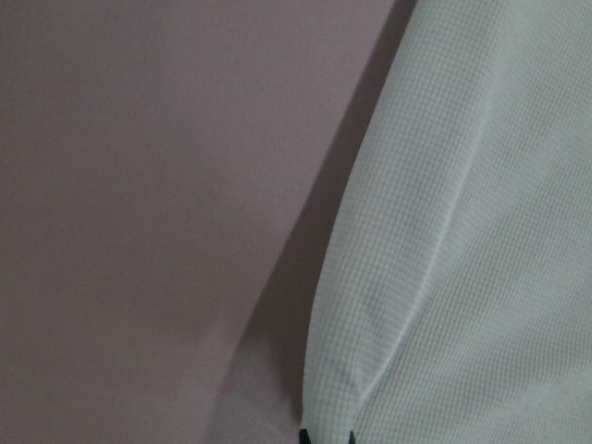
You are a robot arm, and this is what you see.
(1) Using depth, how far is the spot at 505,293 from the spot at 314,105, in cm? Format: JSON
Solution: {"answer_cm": 11.4}
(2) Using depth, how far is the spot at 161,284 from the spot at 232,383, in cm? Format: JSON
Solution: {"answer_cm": 4.8}
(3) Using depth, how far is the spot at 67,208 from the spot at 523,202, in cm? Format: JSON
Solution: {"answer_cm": 18.6}
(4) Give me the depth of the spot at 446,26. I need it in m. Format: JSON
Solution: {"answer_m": 0.171}
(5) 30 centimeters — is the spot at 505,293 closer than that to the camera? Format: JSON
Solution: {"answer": true}
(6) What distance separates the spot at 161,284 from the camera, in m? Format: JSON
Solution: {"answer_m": 0.162}
